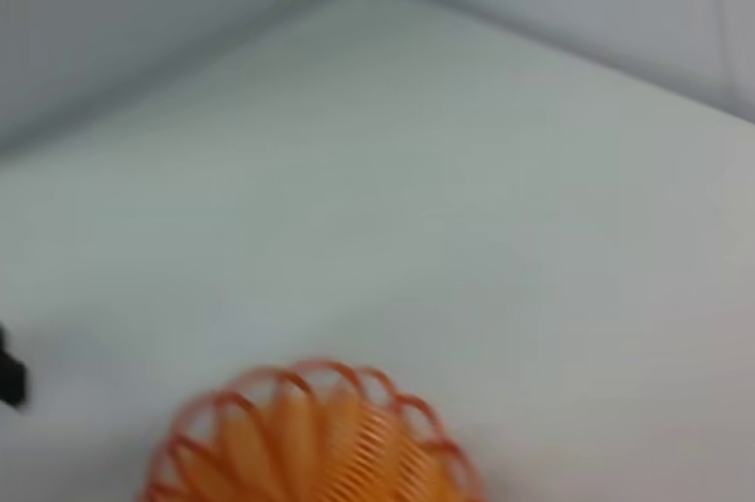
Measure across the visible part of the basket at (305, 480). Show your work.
Actual span ~ 13.5 cm
Edges: (149, 478), (477, 478)
Span in pixels = 477 - 149 = 328 px
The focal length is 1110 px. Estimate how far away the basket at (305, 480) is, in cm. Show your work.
Distance = focal length * actual span / span in pixels = 1110 * 13.5 / 328 = 45.7 cm
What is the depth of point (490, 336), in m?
0.54
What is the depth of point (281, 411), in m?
0.48
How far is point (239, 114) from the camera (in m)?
0.84
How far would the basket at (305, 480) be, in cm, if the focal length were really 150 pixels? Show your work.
Distance = focal length * actual span / span in pixels = 150 * 13.5 / 328 = 6.2 cm
